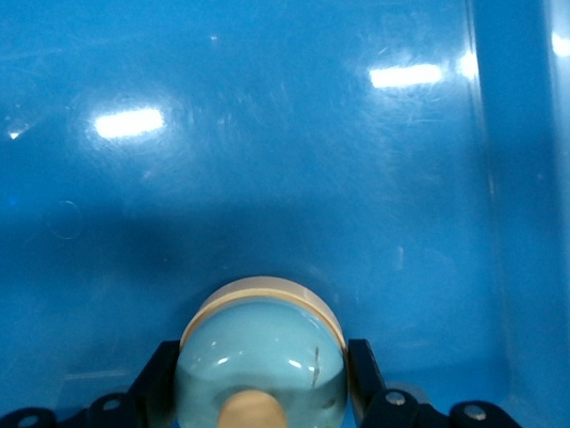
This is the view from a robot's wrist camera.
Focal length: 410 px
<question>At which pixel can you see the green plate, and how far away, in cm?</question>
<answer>I'd need a view that shows the green plate, and this one doesn't.</answer>
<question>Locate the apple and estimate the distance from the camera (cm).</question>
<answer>No apple in view, so I can't say.</answer>
